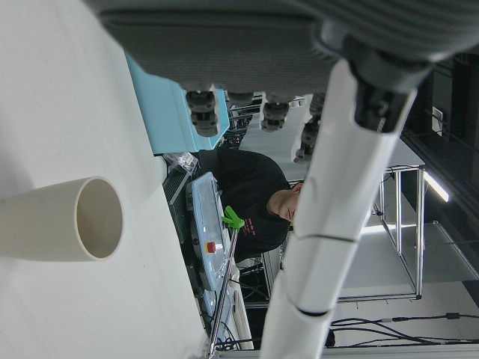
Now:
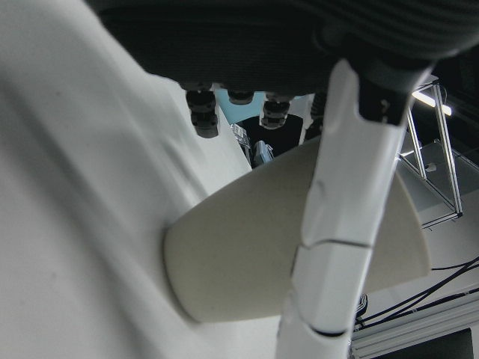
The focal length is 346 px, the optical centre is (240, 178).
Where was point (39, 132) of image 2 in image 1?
out of view
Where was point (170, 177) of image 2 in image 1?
[27, 177]
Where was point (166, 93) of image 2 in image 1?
[65, 126]
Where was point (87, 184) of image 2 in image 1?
out of view
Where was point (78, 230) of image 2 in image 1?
out of view
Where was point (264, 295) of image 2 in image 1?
[19, 244]
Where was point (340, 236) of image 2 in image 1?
moved
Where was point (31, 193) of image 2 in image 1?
out of view
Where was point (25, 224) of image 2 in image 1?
out of view
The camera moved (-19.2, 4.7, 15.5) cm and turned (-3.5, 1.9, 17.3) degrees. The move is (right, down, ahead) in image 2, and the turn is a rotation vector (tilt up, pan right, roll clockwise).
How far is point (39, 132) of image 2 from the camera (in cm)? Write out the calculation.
Match in image 1: out of view, so can't triangulate
Depth ≈ 11.6 cm
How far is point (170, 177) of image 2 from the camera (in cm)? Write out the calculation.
Match in image 1: (27, 177)
Lens distortion: small
Without the rotation = (27, 177) rotated by (3.5, -1.9, -17.3) degrees = (18, 222)
Parallax in x = 18 - 170 = -152 px
Pixels from centre = 18 - 240 = -222 px
Depth = (focal length × move right - pixels from centre × move ahead) / parallax = (346 × (-19.2) - (-222) × 15.5) / (-152) = (-6643.2 - (-3441)) / (-152) = -3202.2 / (-152) = 21.1 cm
